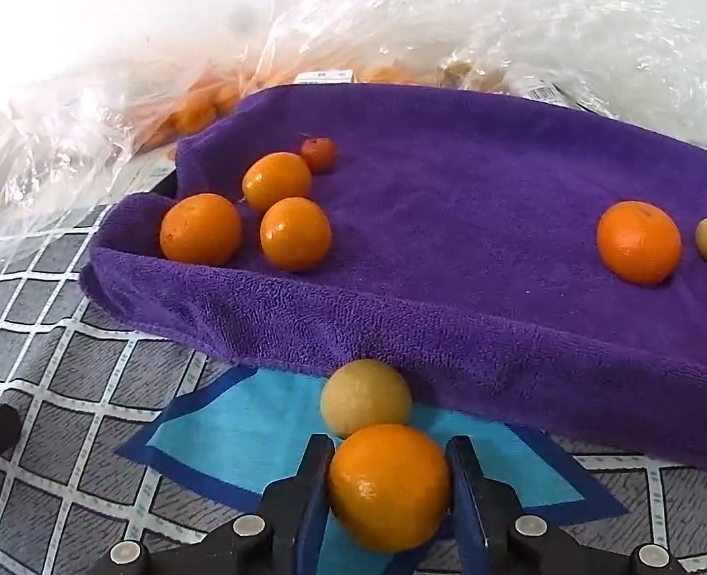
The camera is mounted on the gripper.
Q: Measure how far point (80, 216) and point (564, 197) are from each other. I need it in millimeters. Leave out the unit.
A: 314
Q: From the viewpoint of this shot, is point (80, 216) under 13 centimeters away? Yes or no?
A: no
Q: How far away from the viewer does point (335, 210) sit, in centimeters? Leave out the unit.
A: 21.3
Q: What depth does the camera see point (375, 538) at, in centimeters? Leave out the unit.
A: 8.9
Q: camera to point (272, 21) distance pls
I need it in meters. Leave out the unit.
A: 0.325
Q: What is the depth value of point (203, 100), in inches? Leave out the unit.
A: 13.5
